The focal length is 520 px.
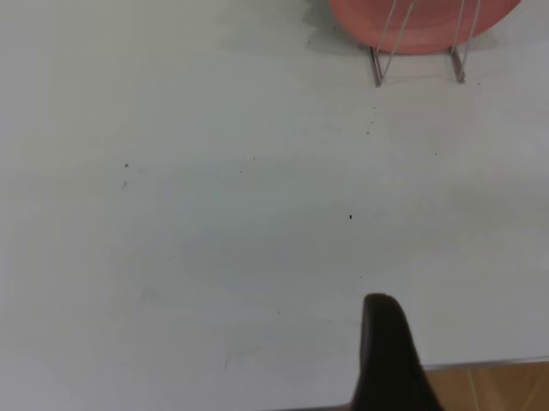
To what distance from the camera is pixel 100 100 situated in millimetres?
537

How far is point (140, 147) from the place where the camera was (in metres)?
0.510

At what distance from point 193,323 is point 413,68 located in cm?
33.9

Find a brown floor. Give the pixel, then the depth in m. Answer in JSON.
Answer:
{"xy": [497, 390], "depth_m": 0.403}

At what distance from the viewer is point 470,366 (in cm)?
41.1

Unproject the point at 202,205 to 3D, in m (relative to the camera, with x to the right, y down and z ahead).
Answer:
(-0.071, -0.005, 0.480)

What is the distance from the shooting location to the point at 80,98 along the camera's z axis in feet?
1.768

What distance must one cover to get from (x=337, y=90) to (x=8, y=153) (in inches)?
12.93

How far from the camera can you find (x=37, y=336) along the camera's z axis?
1.411 ft

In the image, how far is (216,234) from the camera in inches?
18.39

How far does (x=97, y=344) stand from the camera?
1.397ft

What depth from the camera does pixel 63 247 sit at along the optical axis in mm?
465

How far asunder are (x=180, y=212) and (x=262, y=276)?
9.8 centimetres

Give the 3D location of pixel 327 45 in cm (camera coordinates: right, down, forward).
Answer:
(5.0, -17.8, 56.4)

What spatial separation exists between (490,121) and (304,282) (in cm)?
24.6
